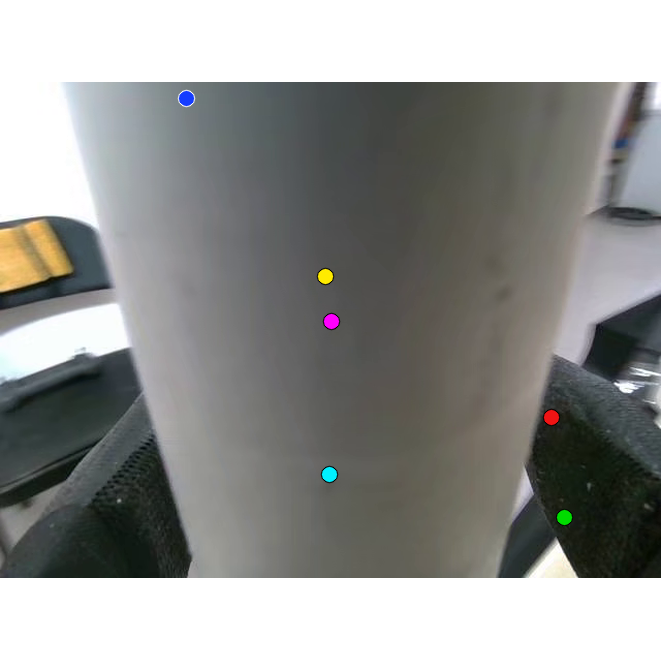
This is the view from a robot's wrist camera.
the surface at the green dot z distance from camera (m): 0.06
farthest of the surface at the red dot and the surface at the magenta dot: surface at the red dot
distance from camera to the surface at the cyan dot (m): 0.05
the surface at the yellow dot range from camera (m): 0.04
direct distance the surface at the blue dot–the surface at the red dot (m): 0.07
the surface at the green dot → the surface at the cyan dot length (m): 0.04
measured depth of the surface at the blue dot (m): 0.04
